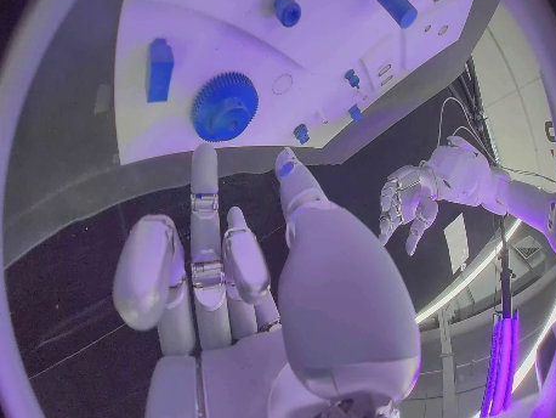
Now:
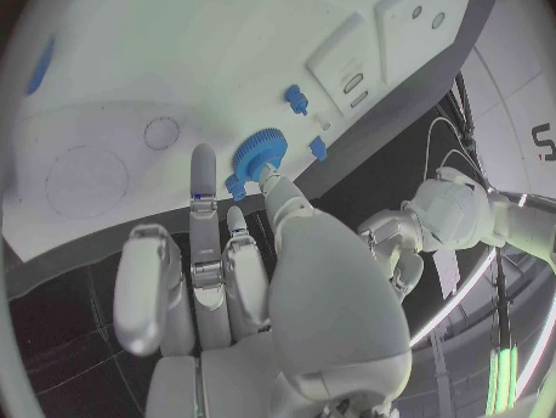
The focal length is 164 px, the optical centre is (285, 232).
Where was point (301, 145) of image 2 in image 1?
[344, 110]
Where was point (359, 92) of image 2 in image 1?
[387, 76]
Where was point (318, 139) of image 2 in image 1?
[355, 106]
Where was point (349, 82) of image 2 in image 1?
[382, 69]
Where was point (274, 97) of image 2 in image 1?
[340, 75]
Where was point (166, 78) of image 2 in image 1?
[310, 55]
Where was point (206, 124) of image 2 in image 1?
[304, 84]
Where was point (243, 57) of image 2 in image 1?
[335, 52]
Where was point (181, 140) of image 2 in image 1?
[289, 90]
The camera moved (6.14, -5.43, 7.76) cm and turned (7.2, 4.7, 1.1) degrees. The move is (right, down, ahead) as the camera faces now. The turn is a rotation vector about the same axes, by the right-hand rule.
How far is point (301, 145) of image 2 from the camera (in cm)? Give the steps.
In image 1: (344, 110)
Lens distortion: too large to triangulate
Depth ≈ 21.2 cm
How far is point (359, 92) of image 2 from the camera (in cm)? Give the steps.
In image 1: (387, 76)
Lens distortion: too large to triangulate
Depth ≈ 14.9 cm
